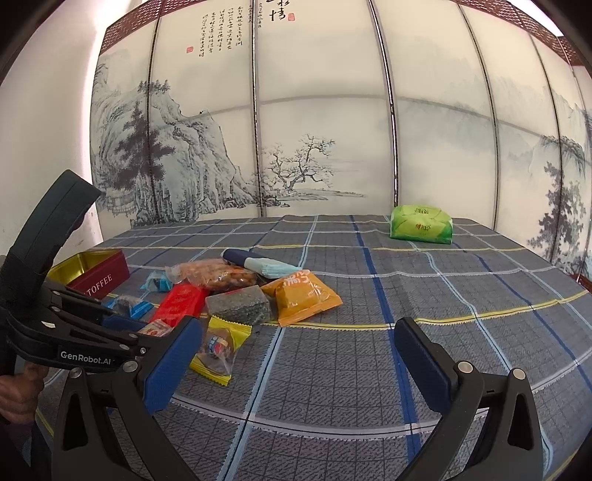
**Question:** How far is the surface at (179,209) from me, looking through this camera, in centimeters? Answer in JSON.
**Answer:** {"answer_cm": 88.1}

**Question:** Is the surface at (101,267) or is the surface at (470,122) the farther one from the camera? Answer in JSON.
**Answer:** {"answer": "surface at (470,122)"}

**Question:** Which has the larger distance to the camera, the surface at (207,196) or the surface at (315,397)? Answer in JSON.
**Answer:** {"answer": "surface at (207,196)"}

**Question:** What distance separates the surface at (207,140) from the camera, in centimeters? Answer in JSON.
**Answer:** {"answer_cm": 77.5}

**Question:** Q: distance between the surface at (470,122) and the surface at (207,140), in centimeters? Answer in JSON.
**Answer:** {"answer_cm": 105.4}

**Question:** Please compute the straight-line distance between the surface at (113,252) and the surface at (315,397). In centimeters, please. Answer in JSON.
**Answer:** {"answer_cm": 38.9}

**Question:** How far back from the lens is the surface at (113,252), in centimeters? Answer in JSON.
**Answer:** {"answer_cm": 30.6}

